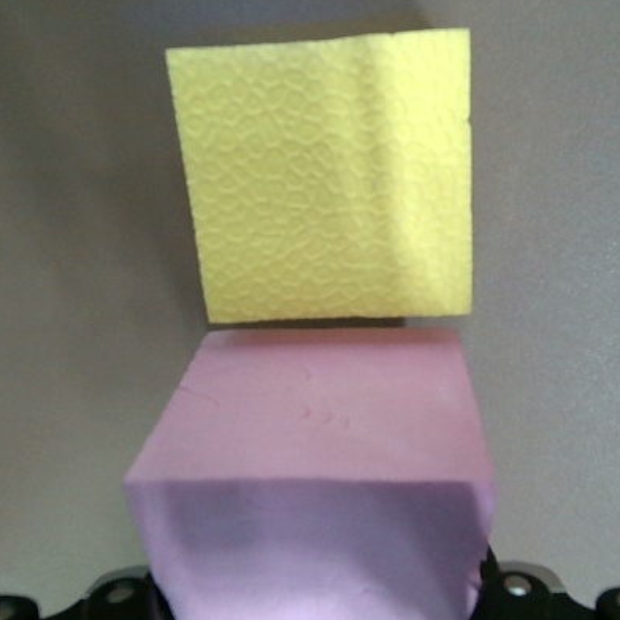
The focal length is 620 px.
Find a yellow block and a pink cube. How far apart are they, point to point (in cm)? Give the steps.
Yellow block: pixel (329, 148), depth: about 12.8 cm
Pink cube: pixel (311, 476), depth: about 11.4 cm
Offset in the image plane: about 6.4 cm
Depth offset = 12.8 - 11.4 = 1.4 cm
Total distance = sqrt(offset in the image plane^2 + depth offset^2) = sqrt(6.4^2 + 1.4^2) = 6.6 cm
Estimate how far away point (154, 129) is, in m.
0.192
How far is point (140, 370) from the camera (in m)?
0.224
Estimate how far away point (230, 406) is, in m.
0.132
